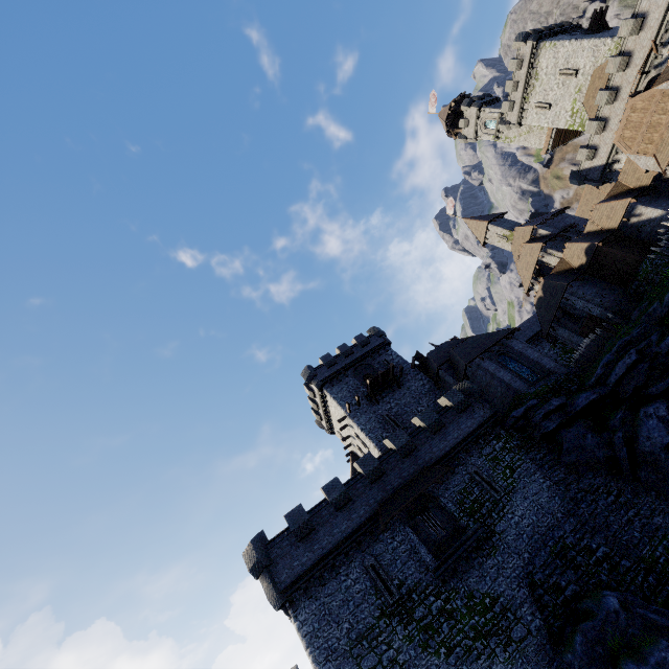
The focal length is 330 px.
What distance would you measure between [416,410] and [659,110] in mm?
31074

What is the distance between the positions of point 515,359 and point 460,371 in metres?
4.87

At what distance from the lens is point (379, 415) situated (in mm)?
34219

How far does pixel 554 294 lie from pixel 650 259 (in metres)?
7.43

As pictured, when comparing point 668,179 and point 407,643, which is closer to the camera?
point 407,643

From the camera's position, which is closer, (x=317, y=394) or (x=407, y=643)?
(x=407, y=643)

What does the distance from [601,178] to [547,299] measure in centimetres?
2179

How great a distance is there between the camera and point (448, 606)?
728 inches

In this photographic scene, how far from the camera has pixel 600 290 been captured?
30797 millimetres

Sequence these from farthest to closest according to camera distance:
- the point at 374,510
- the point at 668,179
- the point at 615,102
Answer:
1. the point at 615,102
2. the point at 668,179
3. the point at 374,510

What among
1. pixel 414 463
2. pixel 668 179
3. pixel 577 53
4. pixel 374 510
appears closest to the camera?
pixel 374 510

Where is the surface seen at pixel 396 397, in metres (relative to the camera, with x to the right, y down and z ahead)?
(6.60, 6.71, 35.50)

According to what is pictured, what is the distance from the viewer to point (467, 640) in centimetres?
1744

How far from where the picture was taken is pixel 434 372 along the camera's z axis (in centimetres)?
3544

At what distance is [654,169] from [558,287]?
11.2 meters

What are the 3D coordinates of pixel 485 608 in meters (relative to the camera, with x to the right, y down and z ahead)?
(8.23, 14.96, 18.23)

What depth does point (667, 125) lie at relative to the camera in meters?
25.6

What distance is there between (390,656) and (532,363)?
23.7m

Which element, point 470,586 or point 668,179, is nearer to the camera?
point 470,586

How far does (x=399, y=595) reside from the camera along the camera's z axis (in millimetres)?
19047

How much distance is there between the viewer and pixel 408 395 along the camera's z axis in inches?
1398

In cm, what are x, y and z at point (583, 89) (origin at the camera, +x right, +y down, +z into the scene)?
(3291, -3236, 4416)

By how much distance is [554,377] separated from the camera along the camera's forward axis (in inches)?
1091
